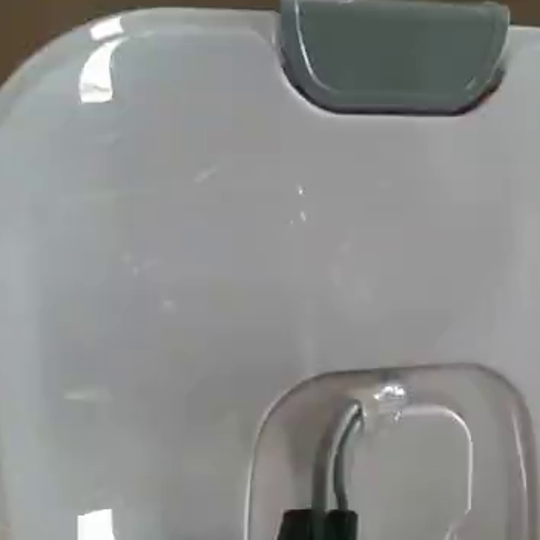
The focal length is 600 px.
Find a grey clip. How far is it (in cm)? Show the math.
Location: (362, 55)
Edge pixels: (282, 51), (499, 62)
Apparent size = √((499 - 282)² + (62 - 51)²) = 217 px
True size ≈ 6.2 cm
Distance from the camera = focal length × true size / apparent size = 600 × 6.2 / 217 = 17.1 cm
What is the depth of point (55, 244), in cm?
15.7
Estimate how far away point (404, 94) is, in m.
0.17
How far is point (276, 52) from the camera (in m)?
0.16
